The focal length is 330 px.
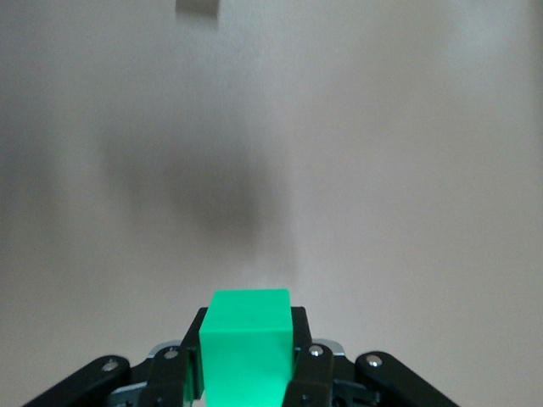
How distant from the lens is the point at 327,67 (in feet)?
0.930

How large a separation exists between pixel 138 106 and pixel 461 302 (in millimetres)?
320

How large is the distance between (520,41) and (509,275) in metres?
0.220

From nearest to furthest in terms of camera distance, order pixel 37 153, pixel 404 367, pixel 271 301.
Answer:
pixel 404 367, pixel 271 301, pixel 37 153

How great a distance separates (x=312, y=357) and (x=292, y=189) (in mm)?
173

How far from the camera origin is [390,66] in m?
0.290

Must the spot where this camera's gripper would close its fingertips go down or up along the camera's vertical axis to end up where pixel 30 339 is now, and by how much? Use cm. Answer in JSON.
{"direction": "down", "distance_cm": 4.1}

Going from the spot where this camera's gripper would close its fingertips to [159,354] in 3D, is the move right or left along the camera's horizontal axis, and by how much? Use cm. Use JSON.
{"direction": "left", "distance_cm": 3.0}

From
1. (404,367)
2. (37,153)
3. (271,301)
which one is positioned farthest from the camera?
(37,153)

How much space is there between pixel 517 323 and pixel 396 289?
0.387 ft

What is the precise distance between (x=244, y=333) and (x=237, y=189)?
16.4 centimetres

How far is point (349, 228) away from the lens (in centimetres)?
27.7

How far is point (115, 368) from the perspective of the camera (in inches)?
4.19

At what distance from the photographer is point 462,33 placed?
0.300 meters

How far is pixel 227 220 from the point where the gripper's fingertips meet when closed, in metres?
0.115

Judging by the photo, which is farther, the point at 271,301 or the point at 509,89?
the point at 509,89

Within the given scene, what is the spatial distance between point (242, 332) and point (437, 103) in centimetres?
27.4

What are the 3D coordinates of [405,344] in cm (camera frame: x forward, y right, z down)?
(27.6, 11.1, 11.9)

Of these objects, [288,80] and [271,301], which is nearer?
[271,301]

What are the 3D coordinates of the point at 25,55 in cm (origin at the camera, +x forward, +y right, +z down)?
(25.5, -19.4, -11.7)

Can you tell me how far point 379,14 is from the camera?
292 millimetres

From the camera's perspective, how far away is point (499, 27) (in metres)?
0.305

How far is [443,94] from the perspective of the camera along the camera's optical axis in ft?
0.966

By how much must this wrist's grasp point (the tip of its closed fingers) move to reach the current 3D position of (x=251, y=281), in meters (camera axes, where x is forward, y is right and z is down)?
(0.101, -0.007, 0.002)

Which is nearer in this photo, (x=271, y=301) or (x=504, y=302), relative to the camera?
(x=271, y=301)

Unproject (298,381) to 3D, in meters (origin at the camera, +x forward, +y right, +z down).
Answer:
(0.093, 0.007, 0.051)

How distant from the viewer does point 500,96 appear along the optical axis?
0.301 m
